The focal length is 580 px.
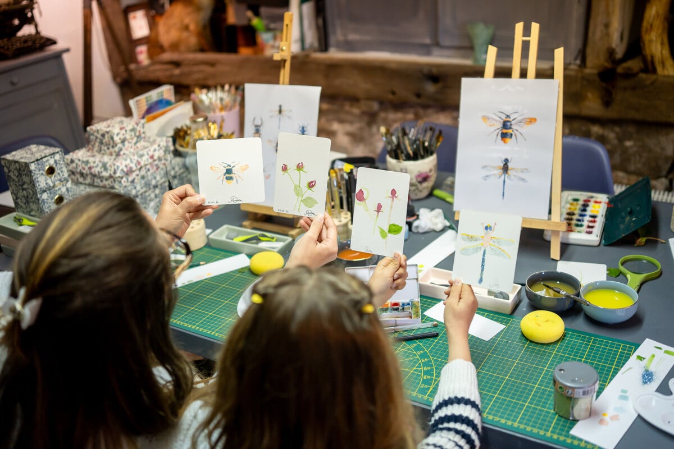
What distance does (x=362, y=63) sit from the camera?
3.70 m

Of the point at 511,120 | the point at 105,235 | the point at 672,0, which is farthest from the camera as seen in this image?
the point at 672,0

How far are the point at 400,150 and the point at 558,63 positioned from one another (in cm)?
65

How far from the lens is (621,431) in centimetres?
121

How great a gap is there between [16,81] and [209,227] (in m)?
2.05

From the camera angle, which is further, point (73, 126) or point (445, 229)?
point (73, 126)

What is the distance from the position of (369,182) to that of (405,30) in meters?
2.33

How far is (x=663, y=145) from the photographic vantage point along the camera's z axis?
3.07 m

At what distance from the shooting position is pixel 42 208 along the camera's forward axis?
81.8 inches

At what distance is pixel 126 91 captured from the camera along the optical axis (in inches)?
182

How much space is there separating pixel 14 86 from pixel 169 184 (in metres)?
1.86

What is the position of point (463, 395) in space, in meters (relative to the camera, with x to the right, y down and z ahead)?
(0.26, 0.36, 1.22)

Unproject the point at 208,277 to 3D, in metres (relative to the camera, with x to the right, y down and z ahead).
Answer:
(-0.42, 0.17, 1.90)

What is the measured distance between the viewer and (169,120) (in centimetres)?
266

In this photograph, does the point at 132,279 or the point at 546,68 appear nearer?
the point at 132,279

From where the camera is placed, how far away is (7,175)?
209 cm

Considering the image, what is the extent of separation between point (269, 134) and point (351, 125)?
1.85m

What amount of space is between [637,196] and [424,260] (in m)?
0.74

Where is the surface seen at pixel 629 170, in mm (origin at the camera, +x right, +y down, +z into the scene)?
(1620, -300, 3232)

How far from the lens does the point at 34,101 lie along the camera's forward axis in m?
3.61

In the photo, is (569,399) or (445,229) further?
(445,229)

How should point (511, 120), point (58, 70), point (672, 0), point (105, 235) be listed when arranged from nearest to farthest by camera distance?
1. point (105, 235)
2. point (511, 120)
3. point (672, 0)
4. point (58, 70)

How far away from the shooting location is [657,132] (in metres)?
3.06
